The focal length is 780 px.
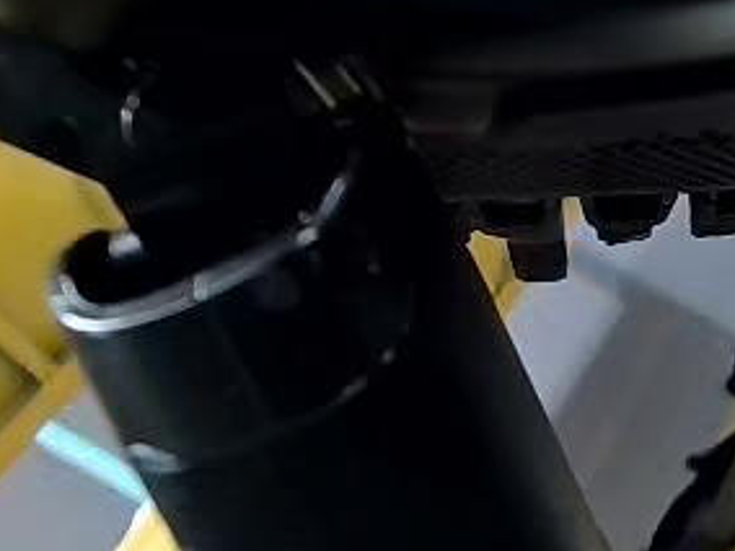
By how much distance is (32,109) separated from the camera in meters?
0.063

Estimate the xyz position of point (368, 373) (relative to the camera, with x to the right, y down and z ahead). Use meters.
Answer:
(0.000, 0.007, 0.058)

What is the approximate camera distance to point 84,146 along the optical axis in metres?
0.063

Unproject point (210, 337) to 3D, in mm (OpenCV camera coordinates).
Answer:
(-10, 5, 57)

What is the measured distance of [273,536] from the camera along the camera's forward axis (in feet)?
0.199

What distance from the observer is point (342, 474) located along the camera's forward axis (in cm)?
5.9

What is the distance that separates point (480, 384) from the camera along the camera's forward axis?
6.2 cm

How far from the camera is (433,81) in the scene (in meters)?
0.058

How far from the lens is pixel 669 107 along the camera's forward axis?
0.056m

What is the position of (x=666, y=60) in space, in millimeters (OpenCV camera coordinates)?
(20, -14, 52)

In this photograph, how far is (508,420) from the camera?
64 mm

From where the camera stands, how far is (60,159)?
6.4cm
